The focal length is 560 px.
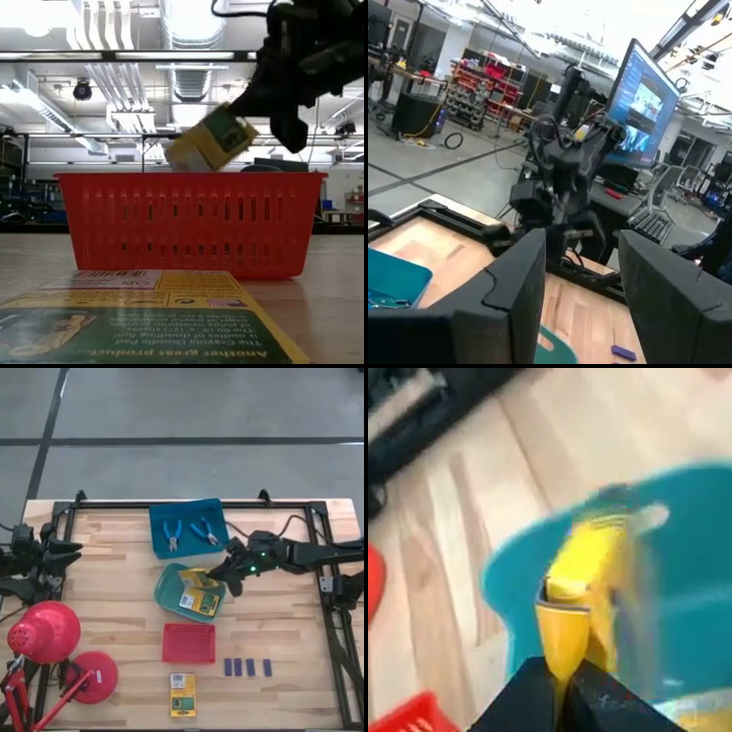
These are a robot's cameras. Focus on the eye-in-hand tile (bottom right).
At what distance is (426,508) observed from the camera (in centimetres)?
51.7

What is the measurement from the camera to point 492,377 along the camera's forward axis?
559mm

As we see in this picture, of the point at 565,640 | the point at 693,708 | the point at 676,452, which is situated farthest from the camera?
the point at 676,452

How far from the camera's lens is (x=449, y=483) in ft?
1.709

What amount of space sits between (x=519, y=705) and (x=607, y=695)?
0.015m

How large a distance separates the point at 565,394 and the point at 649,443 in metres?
0.127

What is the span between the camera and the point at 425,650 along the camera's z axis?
404 millimetres

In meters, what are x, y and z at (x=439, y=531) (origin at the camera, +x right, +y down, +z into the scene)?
(-0.098, -0.016, 0.485)

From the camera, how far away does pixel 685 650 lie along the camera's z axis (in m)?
0.283

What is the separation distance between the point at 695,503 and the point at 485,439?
1.024ft

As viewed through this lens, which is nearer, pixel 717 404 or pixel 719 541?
pixel 719 541

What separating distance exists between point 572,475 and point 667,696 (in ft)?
0.673

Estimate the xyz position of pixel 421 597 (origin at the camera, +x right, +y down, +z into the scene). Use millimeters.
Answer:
(-104, 39, 442)

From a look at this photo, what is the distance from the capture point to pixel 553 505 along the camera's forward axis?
16.41 inches

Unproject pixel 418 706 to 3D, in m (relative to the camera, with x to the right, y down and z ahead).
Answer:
(-0.071, 0.085, 0.292)

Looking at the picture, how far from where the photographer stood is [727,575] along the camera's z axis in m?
0.280

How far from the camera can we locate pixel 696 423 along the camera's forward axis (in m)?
0.382

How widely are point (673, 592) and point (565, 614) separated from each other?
0.665 ft

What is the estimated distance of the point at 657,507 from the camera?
264 millimetres

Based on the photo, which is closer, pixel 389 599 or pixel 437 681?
pixel 437 681

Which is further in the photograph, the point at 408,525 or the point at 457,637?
the point at 408,525

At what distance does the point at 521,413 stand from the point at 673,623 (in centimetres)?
29.2

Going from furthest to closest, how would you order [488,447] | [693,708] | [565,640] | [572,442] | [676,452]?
[488,447], [572,442], [676,452], [693,708], [565,640]
